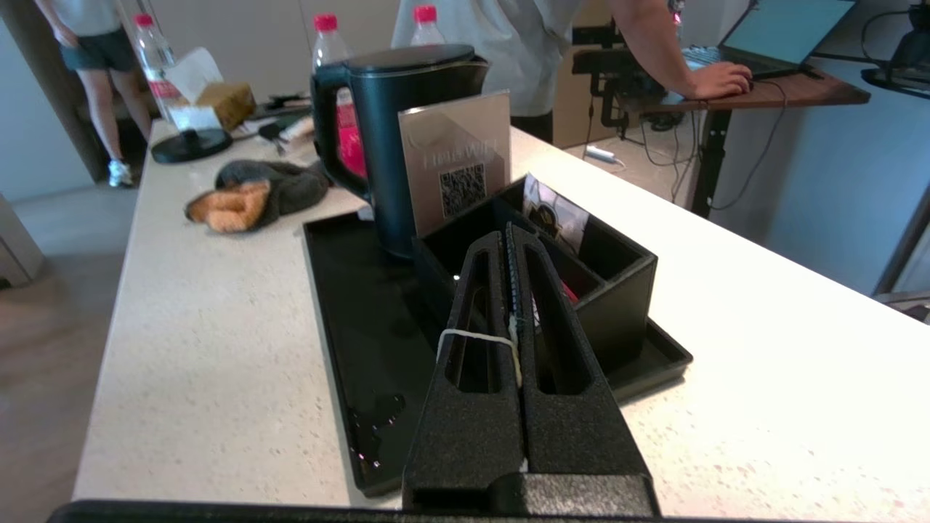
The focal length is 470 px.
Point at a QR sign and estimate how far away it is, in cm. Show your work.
Location: (463, 189)
Opposite edges: (441, 193), (485, 187)
Size in the image = sqrt((485 - 441)^2 + (193 - 187)^2) = 44 px
Actual size ≈ 4.3 cm
Distance from the camera = focal length * actual size / size in the image = 470 * 4.3 / 44 = 45.9 cm
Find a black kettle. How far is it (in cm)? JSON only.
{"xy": [405, 78], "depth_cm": 39.2}
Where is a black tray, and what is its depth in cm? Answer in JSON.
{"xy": [382, 327], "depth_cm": 40.8}
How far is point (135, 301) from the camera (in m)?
0.472
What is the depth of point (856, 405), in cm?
30.2
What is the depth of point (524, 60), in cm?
103.5
